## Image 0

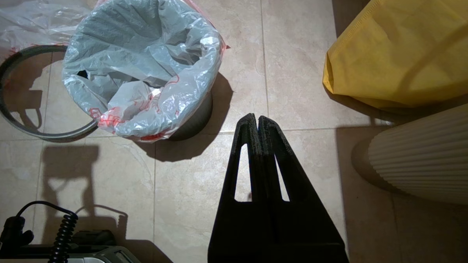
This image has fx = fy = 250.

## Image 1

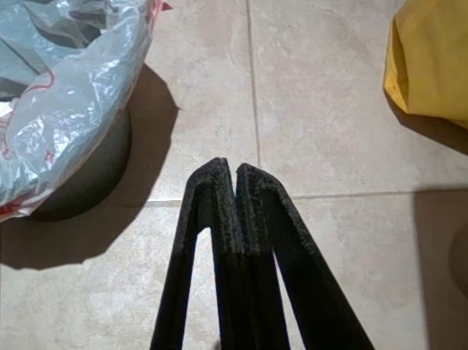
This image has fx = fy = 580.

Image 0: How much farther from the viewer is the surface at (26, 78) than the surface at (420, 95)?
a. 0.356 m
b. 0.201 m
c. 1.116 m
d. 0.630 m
b
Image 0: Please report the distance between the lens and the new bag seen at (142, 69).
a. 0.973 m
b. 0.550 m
b
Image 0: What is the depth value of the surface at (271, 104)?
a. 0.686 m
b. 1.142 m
a
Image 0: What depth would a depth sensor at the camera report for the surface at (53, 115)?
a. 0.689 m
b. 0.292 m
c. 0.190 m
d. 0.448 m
a
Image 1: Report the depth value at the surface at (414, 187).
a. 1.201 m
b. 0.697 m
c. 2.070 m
b
